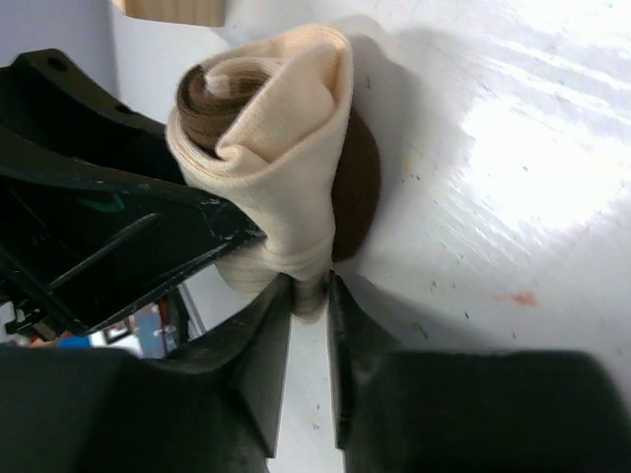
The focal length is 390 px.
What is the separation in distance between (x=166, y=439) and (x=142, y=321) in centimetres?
69.5

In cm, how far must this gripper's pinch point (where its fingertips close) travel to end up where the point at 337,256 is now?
1.5

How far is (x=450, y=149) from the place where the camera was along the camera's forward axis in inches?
3.97

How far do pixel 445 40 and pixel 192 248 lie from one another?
0.333ft

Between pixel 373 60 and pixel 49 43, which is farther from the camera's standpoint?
pixel 49 43

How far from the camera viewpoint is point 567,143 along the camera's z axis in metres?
0.077

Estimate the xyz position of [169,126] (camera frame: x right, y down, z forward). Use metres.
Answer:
(-0.048, -0.033, 0.119)

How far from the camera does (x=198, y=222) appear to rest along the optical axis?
5.13 inches

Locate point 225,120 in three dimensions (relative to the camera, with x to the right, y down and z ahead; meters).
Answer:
(-0.027, -0.031, 0.105)

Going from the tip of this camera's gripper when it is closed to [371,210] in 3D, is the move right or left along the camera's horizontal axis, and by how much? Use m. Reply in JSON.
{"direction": "right", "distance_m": 0.021}

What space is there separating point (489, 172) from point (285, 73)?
0.056 meters

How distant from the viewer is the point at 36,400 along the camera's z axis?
31mm

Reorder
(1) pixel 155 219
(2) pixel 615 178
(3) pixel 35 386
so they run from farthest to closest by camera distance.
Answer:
(1) pixel 155 219 → (2) pixel 615 178 → (3) pixel 35 386

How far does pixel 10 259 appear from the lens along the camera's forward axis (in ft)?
0.429

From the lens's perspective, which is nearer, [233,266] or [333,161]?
[333,161]

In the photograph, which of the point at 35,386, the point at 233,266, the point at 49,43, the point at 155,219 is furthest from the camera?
the point at 49,43

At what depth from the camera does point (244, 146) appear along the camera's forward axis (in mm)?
99

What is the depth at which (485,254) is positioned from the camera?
0.320ft

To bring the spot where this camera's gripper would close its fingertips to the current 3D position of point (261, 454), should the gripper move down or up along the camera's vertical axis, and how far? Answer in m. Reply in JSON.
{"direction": "down", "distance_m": 0.030}

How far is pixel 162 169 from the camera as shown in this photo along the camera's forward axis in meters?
0.164

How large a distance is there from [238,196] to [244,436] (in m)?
0.063

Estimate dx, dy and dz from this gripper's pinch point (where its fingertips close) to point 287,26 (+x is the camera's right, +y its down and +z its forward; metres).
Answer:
(-0.009, -0.103, 0.006)

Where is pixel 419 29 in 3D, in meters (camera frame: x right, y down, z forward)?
(0.025, -0.055, 0.102)

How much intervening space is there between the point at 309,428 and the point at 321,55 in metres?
0.185

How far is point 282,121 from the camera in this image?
0.327 ft

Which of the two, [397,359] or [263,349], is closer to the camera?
[397,359]

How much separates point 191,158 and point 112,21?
1.746 ft
